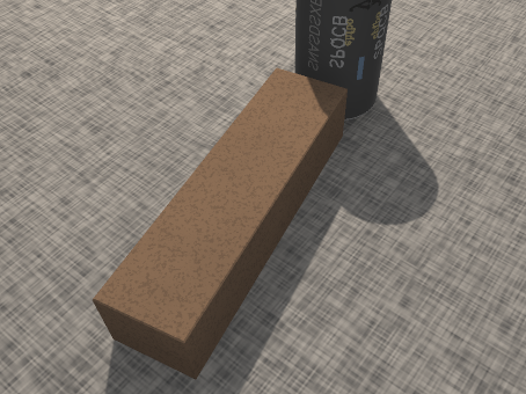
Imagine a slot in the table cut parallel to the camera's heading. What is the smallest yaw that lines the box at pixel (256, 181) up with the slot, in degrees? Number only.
30
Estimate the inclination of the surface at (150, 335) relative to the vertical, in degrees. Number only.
0
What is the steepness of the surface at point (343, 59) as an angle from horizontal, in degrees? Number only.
90
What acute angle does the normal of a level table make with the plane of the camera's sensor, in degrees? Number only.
50
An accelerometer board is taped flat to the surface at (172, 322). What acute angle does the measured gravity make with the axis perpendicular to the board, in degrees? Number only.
0
